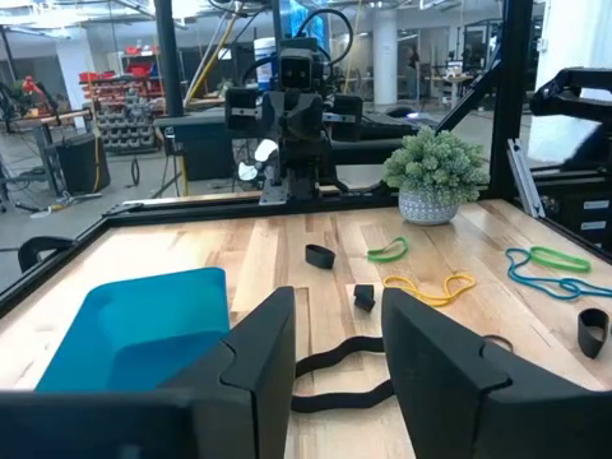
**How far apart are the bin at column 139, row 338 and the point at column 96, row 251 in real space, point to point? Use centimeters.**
Roughly 20.2 centimeters in a straight line.

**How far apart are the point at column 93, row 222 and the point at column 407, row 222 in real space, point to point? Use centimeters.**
Roughly 42.4 centimeters in a straight line.

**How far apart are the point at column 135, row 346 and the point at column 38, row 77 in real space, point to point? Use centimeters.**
Roughly 403.5 centimeters in a straight line.

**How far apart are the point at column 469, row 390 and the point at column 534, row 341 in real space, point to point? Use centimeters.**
Roughly 29.2 centimeters in a straight line.

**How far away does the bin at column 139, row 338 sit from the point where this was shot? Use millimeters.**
The bin at column 139, row 338 sits about 342 millimeters away.

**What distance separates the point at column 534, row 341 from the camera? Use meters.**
About 0.307 meters.

